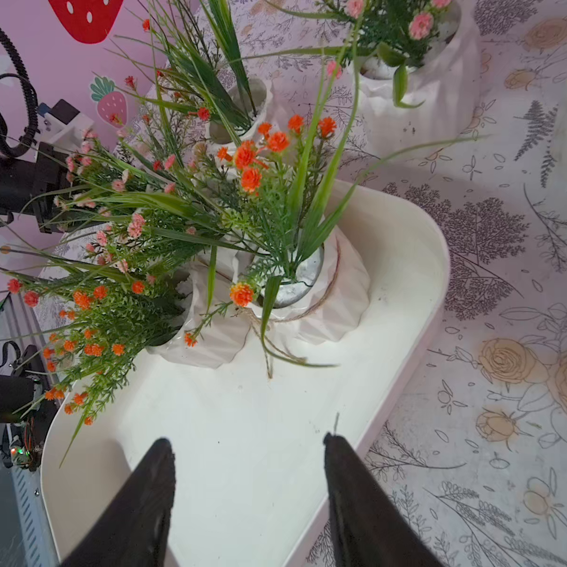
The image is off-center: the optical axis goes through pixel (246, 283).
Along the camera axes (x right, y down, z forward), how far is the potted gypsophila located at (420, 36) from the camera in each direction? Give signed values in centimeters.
9.2, -11.9, 16.7
